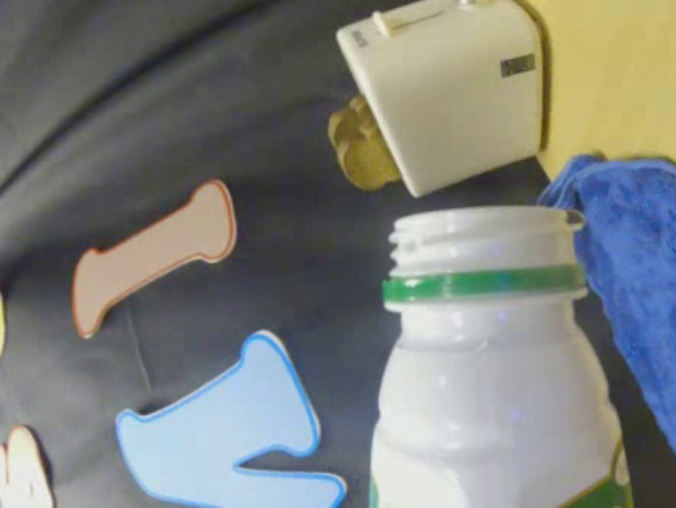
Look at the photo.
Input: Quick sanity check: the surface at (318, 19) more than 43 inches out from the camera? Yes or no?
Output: no
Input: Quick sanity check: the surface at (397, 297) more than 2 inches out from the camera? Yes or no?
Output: yes
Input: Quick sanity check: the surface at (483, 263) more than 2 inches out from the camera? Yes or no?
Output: yes
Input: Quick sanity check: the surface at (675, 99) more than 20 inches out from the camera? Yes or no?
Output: no
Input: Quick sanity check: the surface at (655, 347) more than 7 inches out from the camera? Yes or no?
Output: yes
